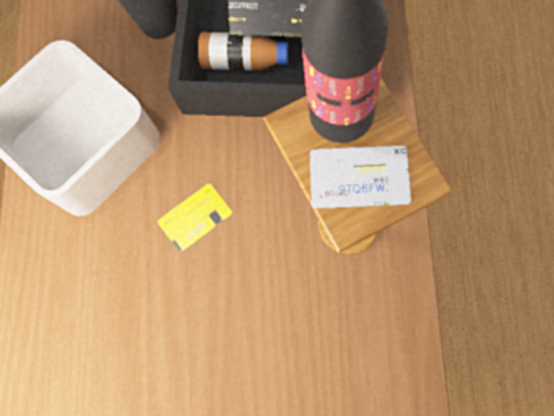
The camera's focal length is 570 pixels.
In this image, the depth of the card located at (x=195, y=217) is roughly 773 millimeters.
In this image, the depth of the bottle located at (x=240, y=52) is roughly 784 millimeters.
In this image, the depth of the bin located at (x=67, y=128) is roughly 826 millimeters.
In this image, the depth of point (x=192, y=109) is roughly 801 millimeters.
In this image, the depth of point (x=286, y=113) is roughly 526 millimeters.
